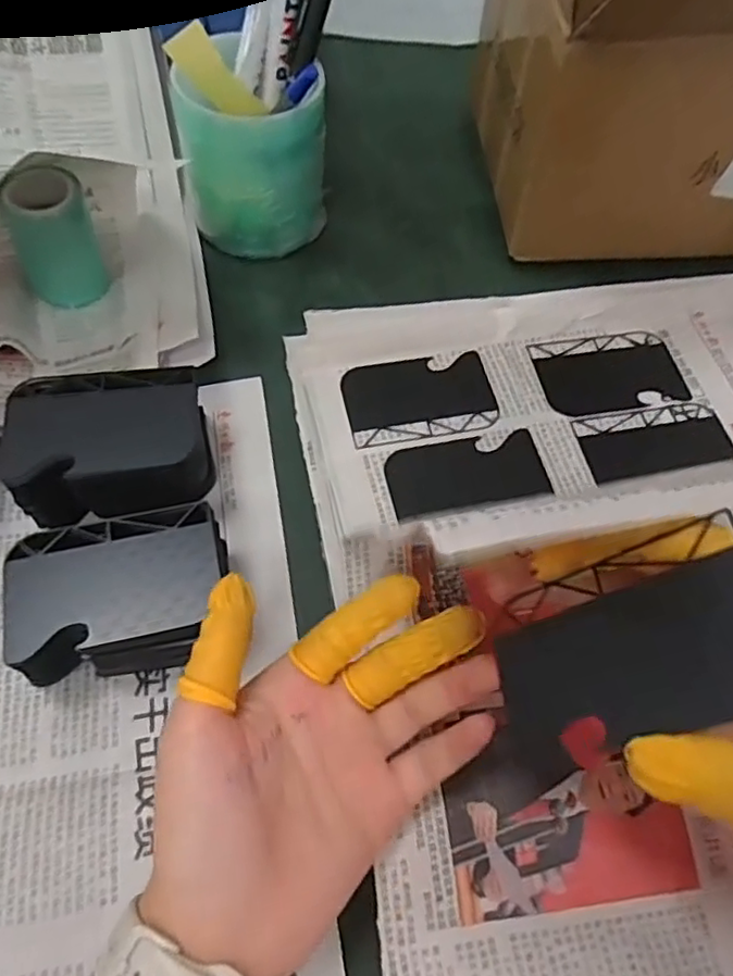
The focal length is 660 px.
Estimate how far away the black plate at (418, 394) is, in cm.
37.2
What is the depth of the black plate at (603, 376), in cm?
39.2
